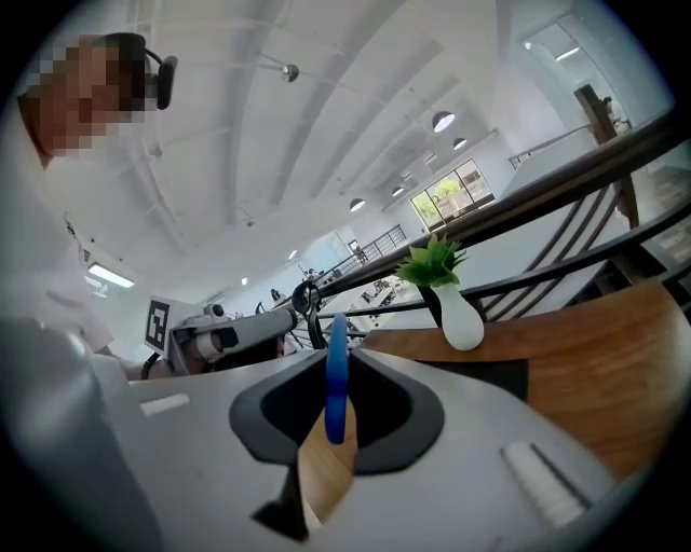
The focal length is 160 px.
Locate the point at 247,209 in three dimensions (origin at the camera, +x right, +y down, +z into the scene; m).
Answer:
(-2.570, -1.701, 3.964)

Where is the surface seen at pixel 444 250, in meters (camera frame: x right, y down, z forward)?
(0.216, -0.044, 0.309)

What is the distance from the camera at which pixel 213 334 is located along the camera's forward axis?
0.431ft

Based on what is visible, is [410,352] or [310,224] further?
[310,224]

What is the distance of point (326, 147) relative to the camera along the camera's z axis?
11.842 ft

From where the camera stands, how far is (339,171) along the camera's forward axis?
4.78 metres

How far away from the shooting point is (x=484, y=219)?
31.7cm

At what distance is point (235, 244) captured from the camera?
4.16 metres

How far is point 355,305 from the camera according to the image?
6.15 metres

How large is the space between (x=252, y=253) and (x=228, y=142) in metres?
3.06

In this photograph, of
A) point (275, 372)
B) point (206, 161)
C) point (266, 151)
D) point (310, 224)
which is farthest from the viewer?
point (310, 224)

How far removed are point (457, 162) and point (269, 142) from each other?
6.14 meters

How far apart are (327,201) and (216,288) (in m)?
4.58

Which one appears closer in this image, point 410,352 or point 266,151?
point 410,352

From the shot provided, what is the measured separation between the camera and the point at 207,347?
13.0 cm

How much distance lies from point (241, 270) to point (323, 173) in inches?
152.82

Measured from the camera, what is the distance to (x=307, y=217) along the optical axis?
5.27 metres

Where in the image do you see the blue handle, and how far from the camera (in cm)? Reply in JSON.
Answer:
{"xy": [337, 377], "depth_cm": 7.9}
